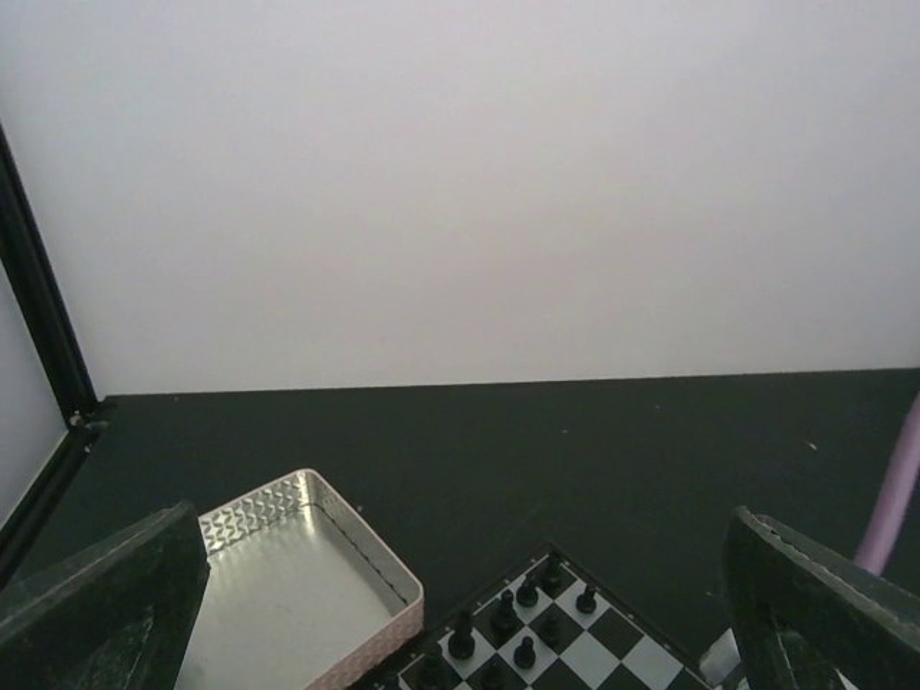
The gap between the jaw tips and the black-and-grey checkered board at column 605, row 653 is about 37.5 cm.
